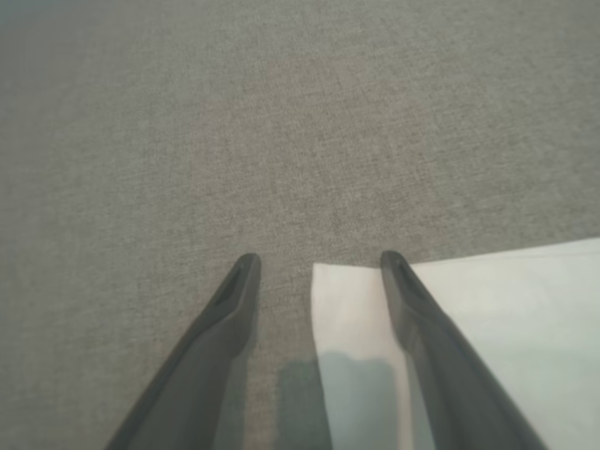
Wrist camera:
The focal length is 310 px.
<question>What's the depth to the white cloth near column 552, row 325? A rough figure will do. Reply in plain English.</question>
<answer>Relative to the camera, the white cloth near column 552, row 325 sits at a depth of 8 centimetres.</answer>
<question>i need the depth for the surface at column 127, row 245
A rough figure will do. Reply in plain English.</question>
<answer>The range from the camera to the surface at column 127, row 245 is 11 centimetres.</answer>
<question>Depth check: which is nearer the camera, the surface at column 313, row 295 or the surface at column 89, row 184? Reply in plain English.</question>
<answer>Between the surface at column 313, row 295 and the surface at column 89, row 184, the one closer to the camera is the surface at column 313, row 295.</answer>
<question>how far is the white cloth near column 552, row 325 from the surface at column 313, row 295 in real life
A rough figure will do. Reply in plain English.</question>
<answer>As the crow flies, the surface at column 313, row 295 to the white cloth near column 552, row 325 is 7 centimetres.</answer>
